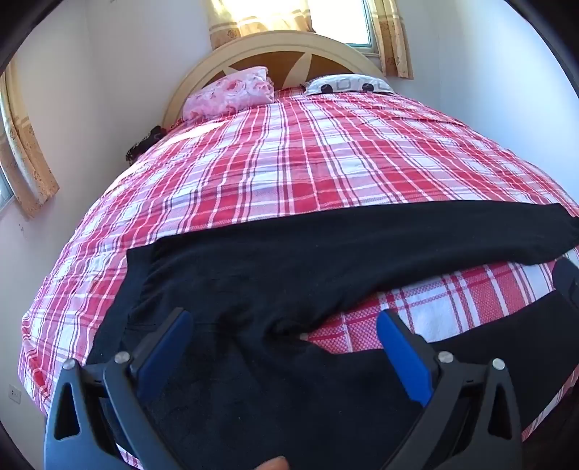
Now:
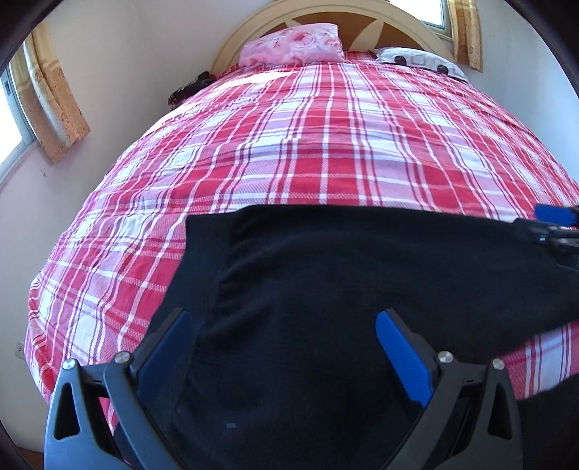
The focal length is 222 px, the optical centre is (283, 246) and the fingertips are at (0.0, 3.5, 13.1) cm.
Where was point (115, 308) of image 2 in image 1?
[87, 314]
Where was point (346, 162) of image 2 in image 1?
[232, 197]
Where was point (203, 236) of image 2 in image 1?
[136, 261]
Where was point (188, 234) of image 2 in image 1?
[128, 262]
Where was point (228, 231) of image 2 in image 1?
[149, 257]
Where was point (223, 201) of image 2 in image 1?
[152, 239]
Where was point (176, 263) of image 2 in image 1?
[121, 281]
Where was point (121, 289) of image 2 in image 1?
[90, 301]
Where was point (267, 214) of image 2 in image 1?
[170, 242]
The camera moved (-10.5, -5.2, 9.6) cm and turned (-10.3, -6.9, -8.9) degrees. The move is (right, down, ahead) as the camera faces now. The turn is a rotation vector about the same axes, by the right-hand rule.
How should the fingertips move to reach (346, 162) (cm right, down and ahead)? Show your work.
In image 1: (232, 197)
Lens distortion: too large to triangulate
Depth ≈ 26.0 cm
Right of the camera ≈ 8.0 cm
Down from the camera ≈ -10.7 cm
From the fingertips = (right, down, depth) − fingertips = (8.0, -10.7, 26.0) − (0.0, 3.5, 13.1) = (8.0, -14.2, 12.9) cm
Would the fingertips close on that exact spot? no
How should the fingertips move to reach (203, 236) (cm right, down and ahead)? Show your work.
In image 1: (136, 261)
Lens distortion: noticeable, but triangulation still works here
Without the rotation = (136, 261) rotated by (10.3, 6.9, 8.9) degrees = (173, 202)
Shift in y = 202 − 236 = -34 px
Pixels from centre = 202 − 246 = -44 px
Depth = (focal length × move down − pixels from centre × move ahead) / shift = (222 × (-5.2) − (-44) × 9.6) / (-34) = (-1154.4 − (-422.4)) / (-34) = -732 / (-34) = 21.5 cm
Right of the camera ≈ -8.0 cm
Down from the camera ≈ -1.0 cm
From the fingertips = (right, down, depth) − fingertips = (-8.0, -1.0, 21.5) − (0.0, 3.5, 13.1) = (-8.0, -4.5, 8.4) cm
Would the fingertips close on that exact spot? no
